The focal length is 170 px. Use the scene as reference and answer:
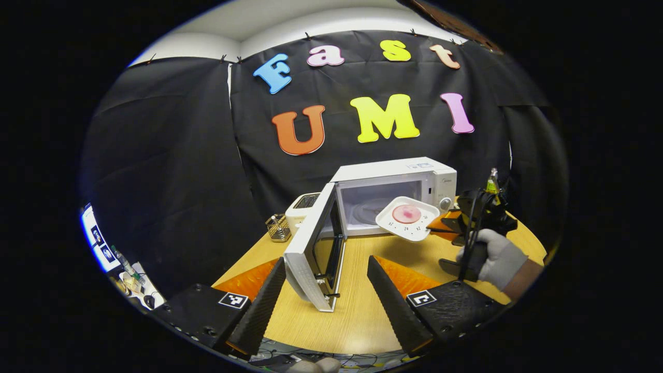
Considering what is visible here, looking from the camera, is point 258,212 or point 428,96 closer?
point 428,96

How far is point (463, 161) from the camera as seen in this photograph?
28.73 inches

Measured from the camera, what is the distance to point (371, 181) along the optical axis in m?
0.494

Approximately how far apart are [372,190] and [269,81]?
0.937 metres

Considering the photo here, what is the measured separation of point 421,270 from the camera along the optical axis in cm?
35.4

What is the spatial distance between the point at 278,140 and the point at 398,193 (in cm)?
69.8

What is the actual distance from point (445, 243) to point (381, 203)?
1.089 ft

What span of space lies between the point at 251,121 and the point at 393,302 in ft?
3.396

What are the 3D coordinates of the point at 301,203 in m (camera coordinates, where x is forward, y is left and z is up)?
(0.615, 0.110, -0.064)

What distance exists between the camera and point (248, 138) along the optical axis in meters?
0.831

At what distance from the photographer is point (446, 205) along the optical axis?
44.4 cm

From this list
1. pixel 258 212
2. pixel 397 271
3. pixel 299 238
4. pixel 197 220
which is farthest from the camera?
pixel 258 212

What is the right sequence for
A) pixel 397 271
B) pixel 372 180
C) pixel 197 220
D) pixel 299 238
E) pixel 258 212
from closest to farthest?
pixel 397 271
pixel 299 238
pixel 372 180
pixel 197 220
pixel 258 212

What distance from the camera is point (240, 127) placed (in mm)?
803

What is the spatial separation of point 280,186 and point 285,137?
32.2 cm

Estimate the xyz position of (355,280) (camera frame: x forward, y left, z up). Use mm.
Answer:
(385, -66, -281)

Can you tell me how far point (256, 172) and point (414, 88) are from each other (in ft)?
3.584

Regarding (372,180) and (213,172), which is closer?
(372,180)

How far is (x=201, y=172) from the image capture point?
0.685 metres

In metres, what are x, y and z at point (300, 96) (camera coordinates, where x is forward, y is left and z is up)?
(0.795, 0.171, 0.600)

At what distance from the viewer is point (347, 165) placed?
0.888 metres

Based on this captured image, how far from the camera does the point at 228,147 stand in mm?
790

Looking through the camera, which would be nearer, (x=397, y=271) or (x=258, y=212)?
(x=397, y=271)
